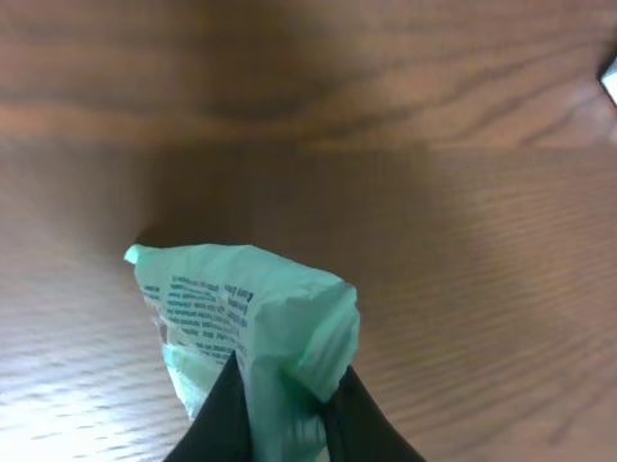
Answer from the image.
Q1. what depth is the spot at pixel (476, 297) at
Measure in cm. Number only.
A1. 24.1

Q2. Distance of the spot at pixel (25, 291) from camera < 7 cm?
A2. no

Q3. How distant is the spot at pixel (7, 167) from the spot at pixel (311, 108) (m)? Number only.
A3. 0.133

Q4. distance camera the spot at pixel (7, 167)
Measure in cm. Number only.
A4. 14.9

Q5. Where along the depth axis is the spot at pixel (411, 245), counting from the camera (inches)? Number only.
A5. 8.8

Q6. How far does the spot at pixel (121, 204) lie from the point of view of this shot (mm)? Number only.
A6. 166

